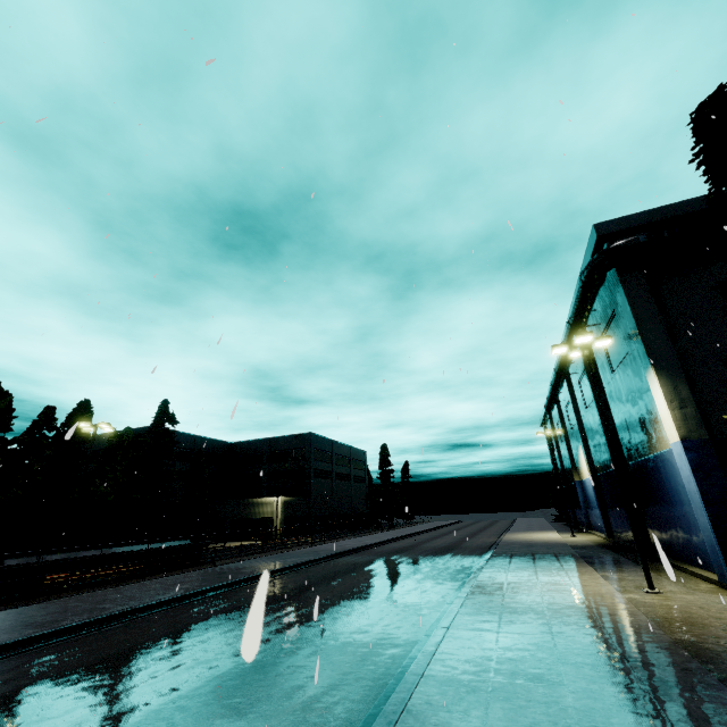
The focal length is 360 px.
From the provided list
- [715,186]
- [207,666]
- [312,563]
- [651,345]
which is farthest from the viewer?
[312,563]

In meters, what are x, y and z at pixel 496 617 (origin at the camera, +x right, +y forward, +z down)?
(3.85, 10.48, 7.32)

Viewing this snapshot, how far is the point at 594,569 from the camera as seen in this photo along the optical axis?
1802cm

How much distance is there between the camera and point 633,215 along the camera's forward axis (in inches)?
692

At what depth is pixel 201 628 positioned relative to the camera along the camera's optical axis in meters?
11.7

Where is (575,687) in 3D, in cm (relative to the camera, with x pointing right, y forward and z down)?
(369, 632, 564)

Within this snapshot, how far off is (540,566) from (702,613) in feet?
28.6

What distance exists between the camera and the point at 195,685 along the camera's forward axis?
7.71 meters

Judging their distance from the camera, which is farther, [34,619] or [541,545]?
[541,545]

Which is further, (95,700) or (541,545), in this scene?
(541,545)

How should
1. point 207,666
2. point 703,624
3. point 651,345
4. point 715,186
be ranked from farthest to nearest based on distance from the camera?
1. point 651,345
2. point 715,186
3. point 703,624
4. point 207,666

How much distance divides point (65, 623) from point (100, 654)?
12.1ft

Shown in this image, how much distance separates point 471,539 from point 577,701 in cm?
3584

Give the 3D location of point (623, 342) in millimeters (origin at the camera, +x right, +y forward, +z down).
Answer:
(14516, 20328, -1175)

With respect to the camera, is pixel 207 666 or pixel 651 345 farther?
pixel 651 345

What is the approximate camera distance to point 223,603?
14898 mm

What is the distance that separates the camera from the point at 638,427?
19984 mm

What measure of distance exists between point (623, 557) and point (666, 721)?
66.8ft

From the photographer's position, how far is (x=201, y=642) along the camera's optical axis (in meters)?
10.4

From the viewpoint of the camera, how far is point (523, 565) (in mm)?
19094

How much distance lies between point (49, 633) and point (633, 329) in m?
24.9

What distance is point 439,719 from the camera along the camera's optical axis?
5562mm

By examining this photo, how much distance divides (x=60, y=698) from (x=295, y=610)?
24.0ft
